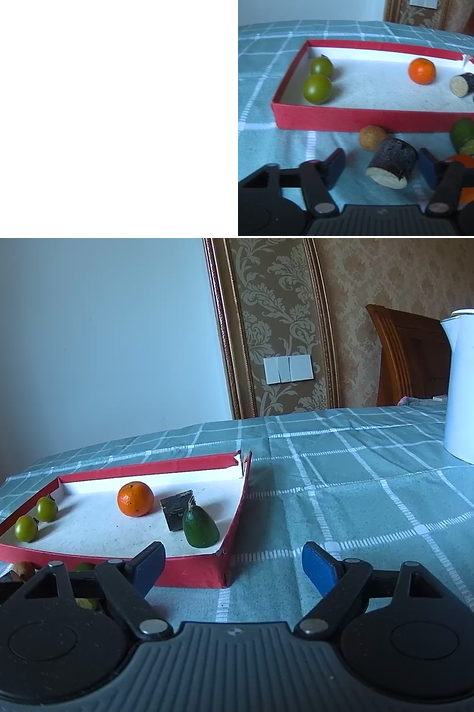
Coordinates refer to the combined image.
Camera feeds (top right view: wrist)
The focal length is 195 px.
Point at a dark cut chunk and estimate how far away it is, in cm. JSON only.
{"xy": [393, 166], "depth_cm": 13.7}
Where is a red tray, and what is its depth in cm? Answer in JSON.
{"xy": [393, 119], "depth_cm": 18.5}
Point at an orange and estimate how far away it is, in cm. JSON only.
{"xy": [471, 195], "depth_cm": 12.4}
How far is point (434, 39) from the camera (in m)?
0.538
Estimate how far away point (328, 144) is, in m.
0.179
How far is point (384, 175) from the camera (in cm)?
13.7
